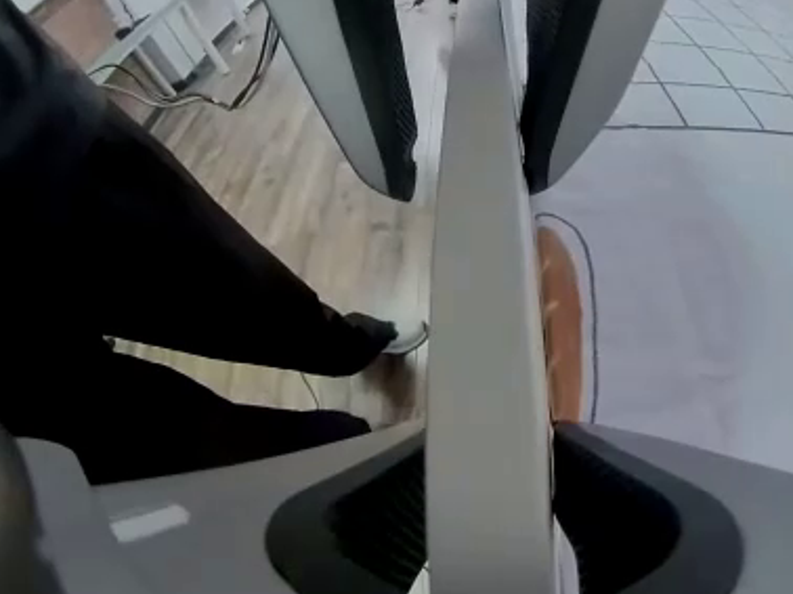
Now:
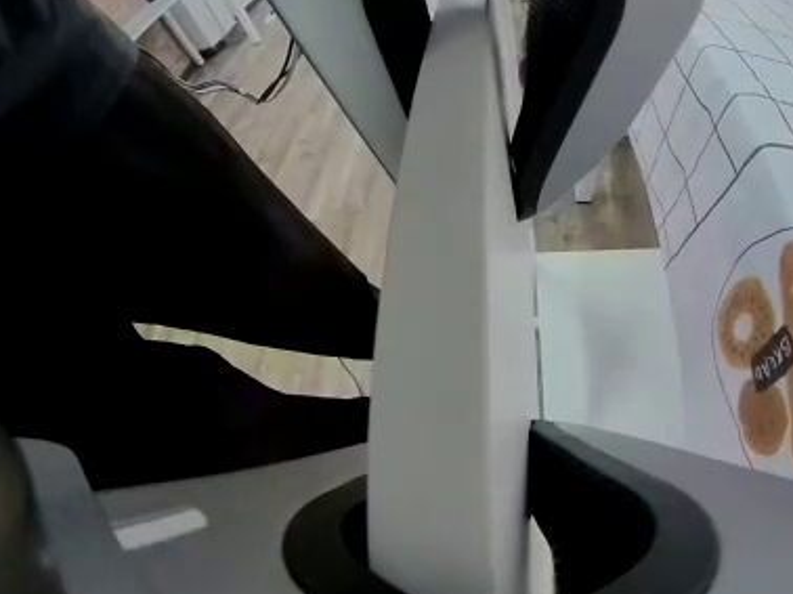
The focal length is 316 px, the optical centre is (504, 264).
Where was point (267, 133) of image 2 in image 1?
[234, 161]
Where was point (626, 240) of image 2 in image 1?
hidden
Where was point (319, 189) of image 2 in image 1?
[280, 215]
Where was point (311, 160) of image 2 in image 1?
[273, 186]
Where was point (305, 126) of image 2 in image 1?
[267, 154]
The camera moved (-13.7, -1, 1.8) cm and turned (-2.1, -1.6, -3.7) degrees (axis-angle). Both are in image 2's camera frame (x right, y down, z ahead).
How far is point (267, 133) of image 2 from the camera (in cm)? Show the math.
Same point in image 1: (234, 161)
Lens distortion: too large to triangulate
Estimated depth: about 128.1 cm
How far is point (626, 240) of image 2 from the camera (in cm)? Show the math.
Same point in image 1: hidden, so can't triangulate
Estimated depth: about 96.0 cm
